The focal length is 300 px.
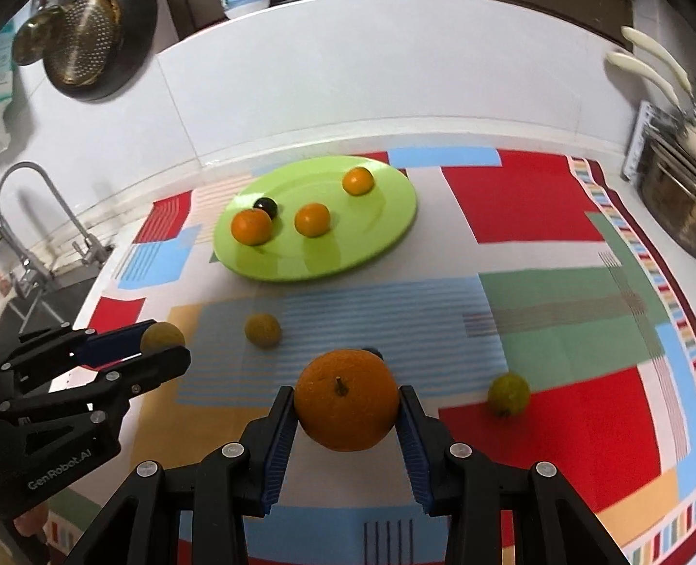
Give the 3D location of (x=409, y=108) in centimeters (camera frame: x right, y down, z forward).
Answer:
(8.1, -23.3, 34.1)

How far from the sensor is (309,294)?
0.25 m

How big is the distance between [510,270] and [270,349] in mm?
212

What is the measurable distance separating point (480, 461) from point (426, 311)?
160mm

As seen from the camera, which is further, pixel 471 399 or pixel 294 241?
pixel 294 241

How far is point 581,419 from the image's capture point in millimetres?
142

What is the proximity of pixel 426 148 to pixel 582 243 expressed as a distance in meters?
0.23

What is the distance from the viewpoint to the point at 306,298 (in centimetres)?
24.4

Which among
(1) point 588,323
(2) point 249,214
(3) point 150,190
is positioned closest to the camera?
(1) point 588,323

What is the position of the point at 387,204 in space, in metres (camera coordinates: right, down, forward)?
(0.040, -0.081, 0.298)

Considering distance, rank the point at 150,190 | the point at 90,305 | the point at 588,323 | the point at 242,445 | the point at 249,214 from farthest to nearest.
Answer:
the point at 150,190, the point at 90,305, the point at 249,214, the point at 588,323, the point at 242,445

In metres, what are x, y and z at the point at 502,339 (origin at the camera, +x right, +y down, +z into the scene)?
(0.113, 0.039, 0.194)

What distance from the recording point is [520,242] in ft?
0.84

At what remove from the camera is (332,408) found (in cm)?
9.1

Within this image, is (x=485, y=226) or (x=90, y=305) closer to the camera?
(x=485, y=226)

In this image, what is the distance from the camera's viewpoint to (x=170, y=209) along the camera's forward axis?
39.2cm

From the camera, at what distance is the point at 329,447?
0.10 metres

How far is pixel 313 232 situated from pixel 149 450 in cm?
24.0

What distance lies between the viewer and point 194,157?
38.1 centimetres

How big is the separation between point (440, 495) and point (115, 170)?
57.8 cm

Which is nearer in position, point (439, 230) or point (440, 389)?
point (440, 389)

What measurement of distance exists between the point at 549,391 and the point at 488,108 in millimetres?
360

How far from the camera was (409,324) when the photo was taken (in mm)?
215
